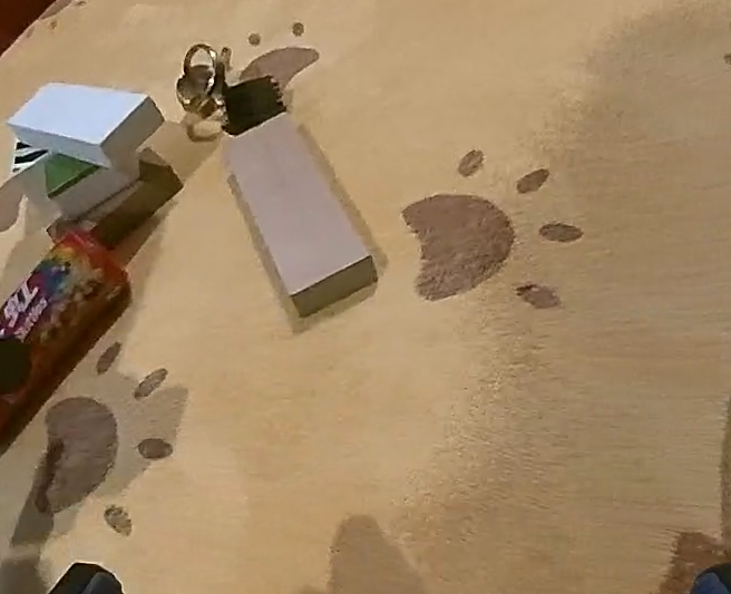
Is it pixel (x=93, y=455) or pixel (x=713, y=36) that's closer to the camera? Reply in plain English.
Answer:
Comparing how far pixel (x=93, y=455) and pixel (x=713, y=36) are from the camera, the nearer is pixel (x=93, y=455).
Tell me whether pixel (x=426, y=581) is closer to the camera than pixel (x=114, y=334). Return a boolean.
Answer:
True
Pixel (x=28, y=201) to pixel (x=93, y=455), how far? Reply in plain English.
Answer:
A string stretched from pixel (x=28, y=201) to pixel (x=93, y=455) would measure 161 millimeters.
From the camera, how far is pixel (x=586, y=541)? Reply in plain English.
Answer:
Pixel (x=586, y=541) appears at a camera distance of 168 millimeters.
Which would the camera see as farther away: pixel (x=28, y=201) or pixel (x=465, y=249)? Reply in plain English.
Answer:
Measured from the camera, the farther of pixel (x=28, y=201) and pixel (x=465, y=249) is pixel (x=28, y=201).
